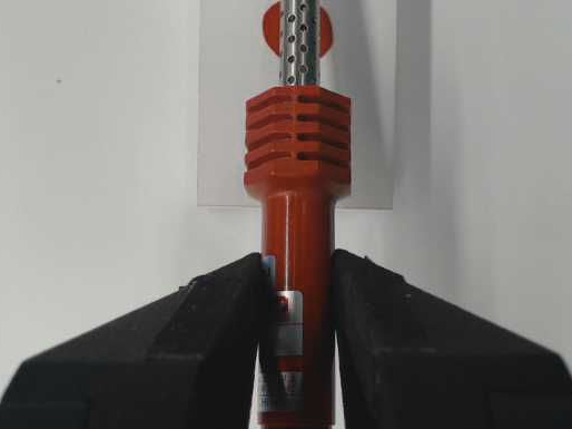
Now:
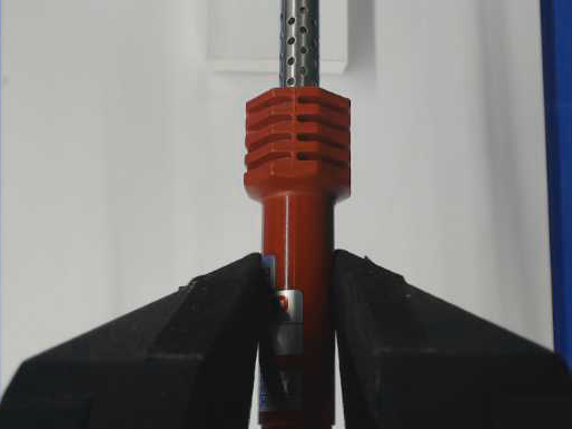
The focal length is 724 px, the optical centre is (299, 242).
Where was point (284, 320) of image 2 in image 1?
moved
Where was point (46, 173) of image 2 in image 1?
out of view
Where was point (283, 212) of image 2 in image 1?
moved
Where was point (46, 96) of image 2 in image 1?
out of view
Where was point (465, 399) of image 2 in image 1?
on the gripper
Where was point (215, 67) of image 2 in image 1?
[208, 198]
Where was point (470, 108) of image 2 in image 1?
[555, 251]
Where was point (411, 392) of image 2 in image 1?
on the gripper
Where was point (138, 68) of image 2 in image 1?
[104, 195]
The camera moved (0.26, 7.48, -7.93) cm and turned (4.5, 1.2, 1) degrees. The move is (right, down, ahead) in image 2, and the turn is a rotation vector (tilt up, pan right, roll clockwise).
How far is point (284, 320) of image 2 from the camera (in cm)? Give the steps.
Same point in image 1: it moved, so can't triangulate
Depth ≈ 15.1 cm
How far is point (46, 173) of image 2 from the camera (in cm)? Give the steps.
Same point in image 1: out of view, so can't triangulate
Depth ≈ 28.9 cm
